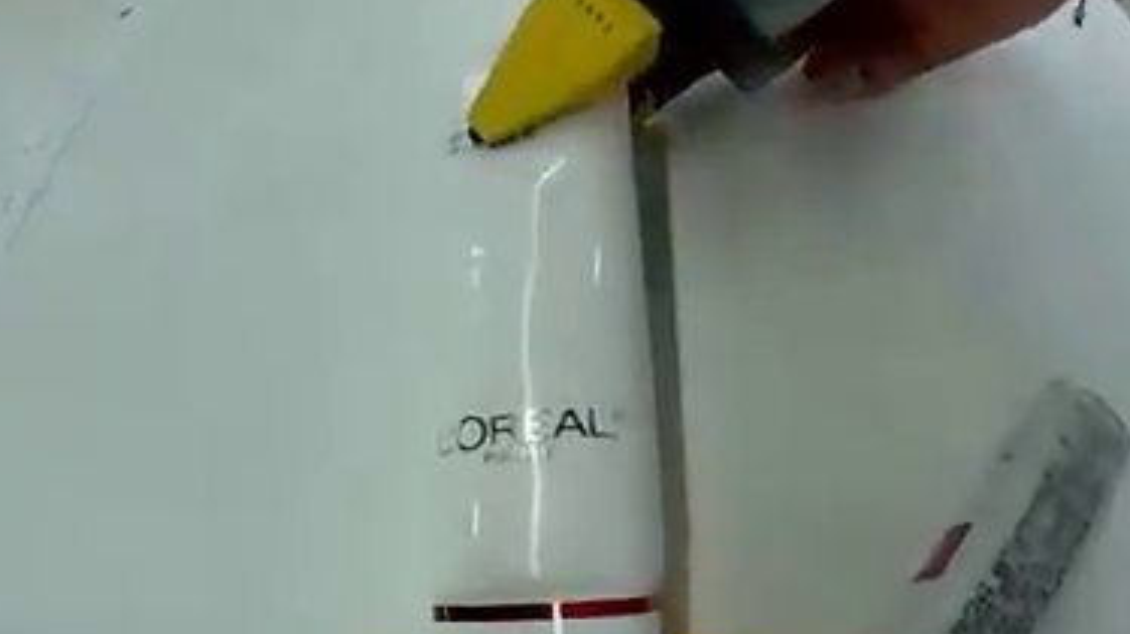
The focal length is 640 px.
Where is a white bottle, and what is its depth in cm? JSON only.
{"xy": [545, 463], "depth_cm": 11.4}
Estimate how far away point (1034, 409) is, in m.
0.127
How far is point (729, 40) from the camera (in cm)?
13.0
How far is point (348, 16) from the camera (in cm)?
23.8
